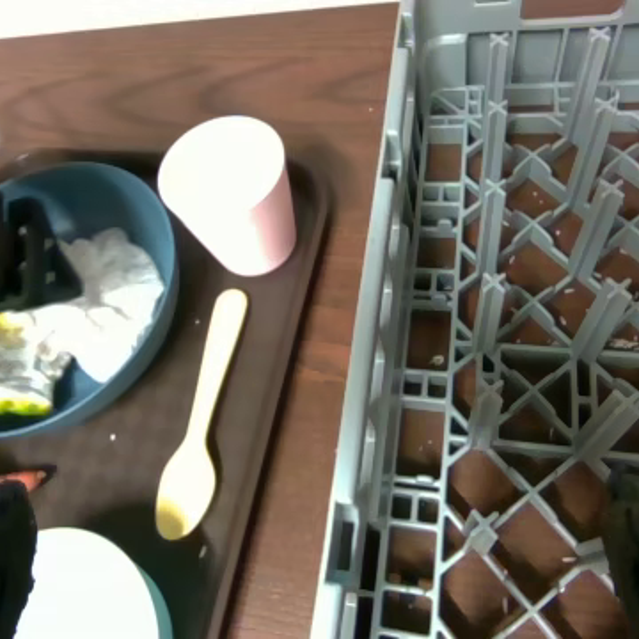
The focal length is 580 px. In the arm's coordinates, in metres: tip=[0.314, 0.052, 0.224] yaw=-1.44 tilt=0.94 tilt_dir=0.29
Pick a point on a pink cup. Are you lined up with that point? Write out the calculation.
Pink cup: pixel (224, 176)
Spot straight below the gripper: (403, 594)
Offset right in the image ≈ -0.088 m
Offset up in the image ≈ 0.229 m
Image right, in the arm's axes = (cos(yaw), sin(yaw)) = (cos(-1.44), sin(-1.44)) = (0.130, -0.991)
Image up, in the arm's axes = (-sin(yaw), cos(yaw)) = (0.991, 0.130)
Move = offset right · image right + offset up · image up = -0.088 · (0.130, -0.991) + 0.229 · (0.991, 0.130) = (0.215, 0.117) m
Goal = tip + move = (0.314, 0.052) + (0.215, 0.117) = (0.529, 0.169) m
Length of the move = √(0.215² + 0.117²) = 0.245 m
Lined up (within 0.02 m)? 0.245 ≥ 0.02, so no
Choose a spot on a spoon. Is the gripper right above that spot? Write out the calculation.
Spoon: pixel (189, 481)
Spot straight below the gripper: (403, 594)
Offset right in the image ≈ -0.118 m
Offset up in the image ≈ 0.060 m
Image right, in the arm's axes = (cos(yaw), sin(yaw)) = (cos(-1.44), sin(-1.44)) = (0.130, -0.991)
Image up, in the arm's axes = (-sin(yaw), cos(yaw)) = (0.991, 0.130)
Move = offset right · image right + offset up · image up = -0.118 · (0.130, -0.991) + 0.060 · (0.991, 0.130) = (0.044, 0.125) m
Goal = tip + move = (0.314, 0.052) + (0.044, 0.125) = (0.358, 0.177) m
Length of the move = √(0.044² + 0.125²) = 0.133 m
Lined up (within 0.02 m)? 0.133 ≥ 0.02, so no
